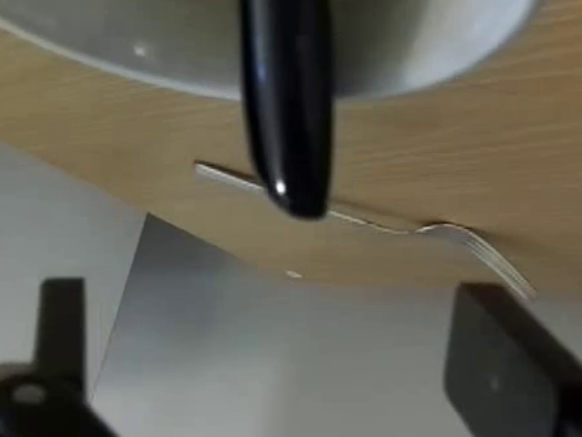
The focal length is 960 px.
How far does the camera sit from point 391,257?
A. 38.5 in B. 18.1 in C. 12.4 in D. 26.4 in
D

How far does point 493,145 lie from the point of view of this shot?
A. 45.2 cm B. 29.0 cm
A

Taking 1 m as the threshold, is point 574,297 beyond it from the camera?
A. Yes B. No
B

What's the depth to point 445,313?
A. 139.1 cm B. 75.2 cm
B

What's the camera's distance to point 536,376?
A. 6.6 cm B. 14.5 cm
B

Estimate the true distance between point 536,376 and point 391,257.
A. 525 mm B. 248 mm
A

